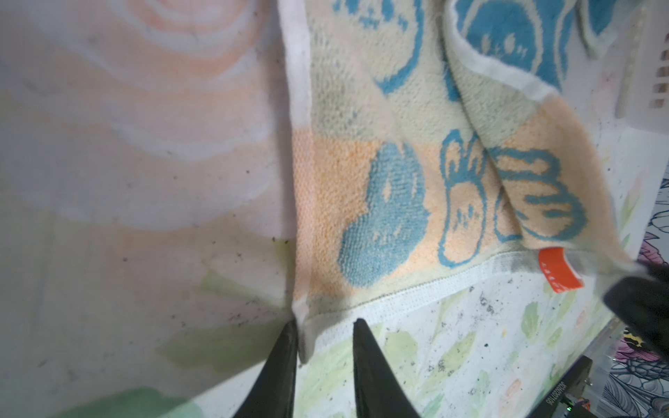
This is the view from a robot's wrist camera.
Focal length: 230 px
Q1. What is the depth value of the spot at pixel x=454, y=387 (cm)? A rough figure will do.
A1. The depth is 18 centimeters.

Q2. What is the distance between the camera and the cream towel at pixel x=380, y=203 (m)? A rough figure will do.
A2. About 0.09 meters from the camera.

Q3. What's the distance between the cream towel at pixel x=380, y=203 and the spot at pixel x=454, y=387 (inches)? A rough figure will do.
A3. It's about 7 inches.

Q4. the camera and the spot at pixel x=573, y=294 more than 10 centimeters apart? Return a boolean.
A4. true

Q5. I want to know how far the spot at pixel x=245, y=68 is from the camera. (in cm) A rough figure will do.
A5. 7 centimeters.

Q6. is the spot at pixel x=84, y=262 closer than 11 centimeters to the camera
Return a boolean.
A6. true

